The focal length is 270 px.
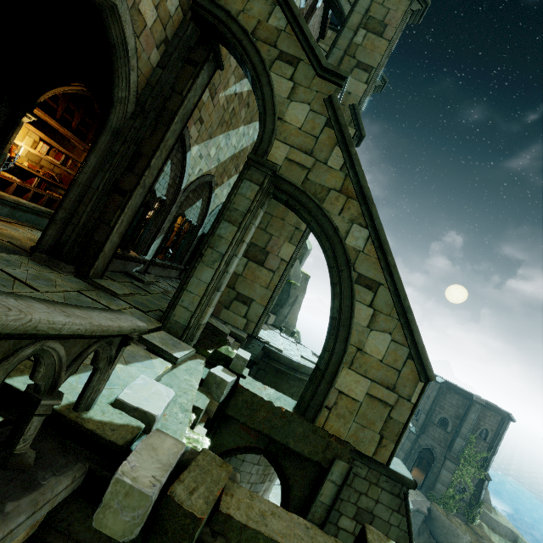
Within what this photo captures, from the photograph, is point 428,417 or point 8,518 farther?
point 428,417

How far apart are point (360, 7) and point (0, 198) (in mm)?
15071

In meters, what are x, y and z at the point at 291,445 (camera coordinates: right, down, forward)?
(0.46, 4.01, 6.24)

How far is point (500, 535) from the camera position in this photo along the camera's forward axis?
80.3 feet

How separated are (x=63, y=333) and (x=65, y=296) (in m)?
4.65

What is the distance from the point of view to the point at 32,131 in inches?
329

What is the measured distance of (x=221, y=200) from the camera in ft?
53.6

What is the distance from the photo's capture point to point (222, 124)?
38.9 feet

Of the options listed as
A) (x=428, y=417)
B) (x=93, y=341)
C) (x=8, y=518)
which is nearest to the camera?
(x=8, y=518)

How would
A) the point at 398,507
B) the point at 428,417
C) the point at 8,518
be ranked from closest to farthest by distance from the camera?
1. the point at 8,518
2. the point at 398,507
3. the point at 428,417

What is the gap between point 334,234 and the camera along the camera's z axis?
6605 millimetres

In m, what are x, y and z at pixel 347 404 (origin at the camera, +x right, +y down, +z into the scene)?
(1.77, 3.09, 6.31)

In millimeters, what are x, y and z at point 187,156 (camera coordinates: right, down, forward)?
(-3177, -4370, 10320)

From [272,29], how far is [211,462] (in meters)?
9.13

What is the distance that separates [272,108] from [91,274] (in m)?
6.16

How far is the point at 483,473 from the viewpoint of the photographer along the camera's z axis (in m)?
23.6

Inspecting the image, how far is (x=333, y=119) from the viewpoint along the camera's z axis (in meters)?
6.71

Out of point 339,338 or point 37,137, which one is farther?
point 37,137

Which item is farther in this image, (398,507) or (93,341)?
(398,507)

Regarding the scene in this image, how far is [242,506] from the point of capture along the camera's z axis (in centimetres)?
253

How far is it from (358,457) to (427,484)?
2613cm

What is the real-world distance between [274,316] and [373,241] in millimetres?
11091

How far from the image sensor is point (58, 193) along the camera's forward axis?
34.4ft
